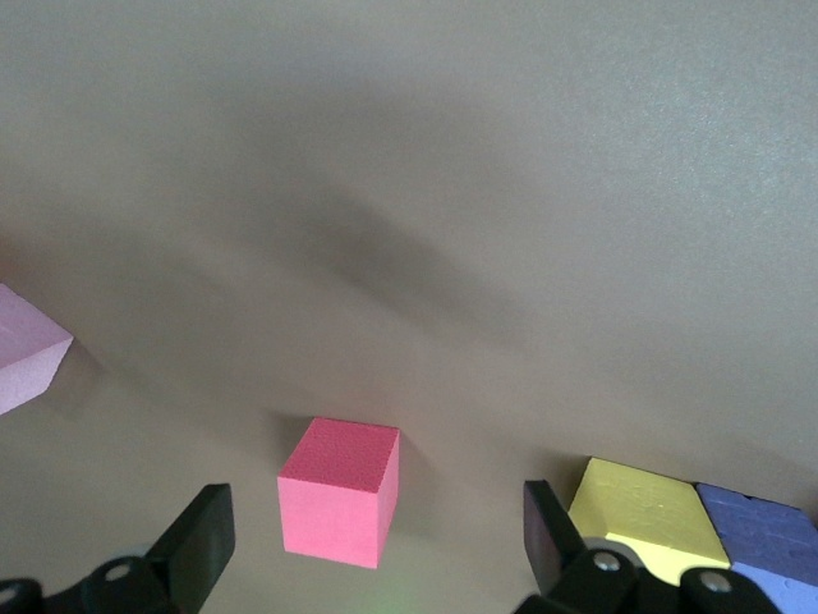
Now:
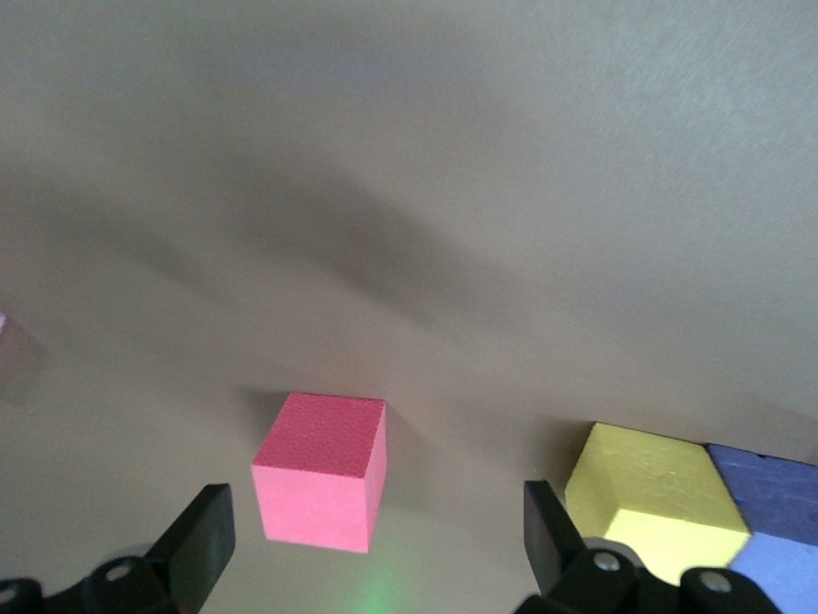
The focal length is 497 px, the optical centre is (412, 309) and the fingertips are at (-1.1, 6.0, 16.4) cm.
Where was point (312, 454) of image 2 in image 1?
[332, 470]
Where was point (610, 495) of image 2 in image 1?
[600, 521]
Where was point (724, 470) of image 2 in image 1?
[710, 506]
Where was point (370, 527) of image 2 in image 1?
[380, 544]
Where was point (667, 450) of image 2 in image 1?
[657, 486]
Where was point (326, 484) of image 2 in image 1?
[342, 498]
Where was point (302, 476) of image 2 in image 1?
[321, 489]
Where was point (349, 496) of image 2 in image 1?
[363, 511]
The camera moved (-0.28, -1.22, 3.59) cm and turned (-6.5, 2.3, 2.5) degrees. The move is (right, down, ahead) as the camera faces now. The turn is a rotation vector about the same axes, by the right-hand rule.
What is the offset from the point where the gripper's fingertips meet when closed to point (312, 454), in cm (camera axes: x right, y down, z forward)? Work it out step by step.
In image 1: (332, 470)
Lens distortion: small
With the camera's turn undone = (332, 470) rotated by (6.5, -2.3, -2.5) degrees = (320, 414)
Disparity in y = 414 - 454 = -40 px
Pixels from centre = 414 - 309 = 105 px
Depth = (focal length × move down - pixels from centre × move ahead) / disparity = (497 × (-1.22) - 105 × 3.59) / (-40) = (-606.34 - 376.95) / (-40) = -983.29 / (-40) = 24.6 cm
Right of the camera = (x - centre x) × depth / focal length = (312 - 412) × 24.6 / 497 = -4.9 cm
Down from the camera = (y - centre y) × depth / focal length = (454 - 309) × 24.6 / 497 = 7.2 cm
Offset = (right, down, depth) - fingertips = (-4.9, 7.2, 24.6) - (-1.1, 6.0, 16.4) = (-3.8, 1.2, 8.2) cm
Between the fingers? no
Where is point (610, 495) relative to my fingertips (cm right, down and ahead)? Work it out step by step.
In image 1: (600, 521)
Lens distortion: small
With the camera's turn undone = (600, 521) rotated by (6.5, -2.3, -2.5) degrees = (578, 447)
Disparity in y = 447 - 495 = -48 px
Pixels from centre = 447 - 309 = 138 px
Depth = (focal length × move down - pixels from centre × move ahead) / disparity = (497 × (-1.22) - 138 × 3.59) / (-48) = (-606.34 - 495.42) / (-48) = -1101.76 / (-48) = 23.0 cm
Right of the camera ≈ 9.2 cm
Down from the camera ≈ 8.7 cm
Offset = (right, down, depth) - fingertips = (9.2, 8.7, 23.0) - (-1.1, 6.0, 16.4) = (10.3, 2.7, 6.6) cm
Between the fingers? no
